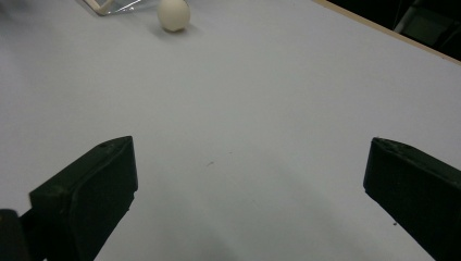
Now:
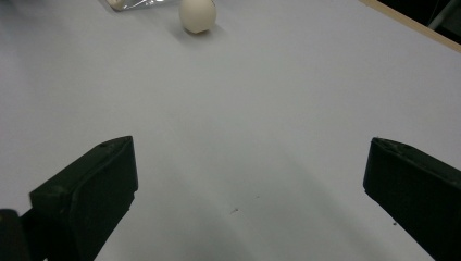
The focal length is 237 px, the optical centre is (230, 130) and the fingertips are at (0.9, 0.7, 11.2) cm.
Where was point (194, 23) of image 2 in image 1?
[171, 22]
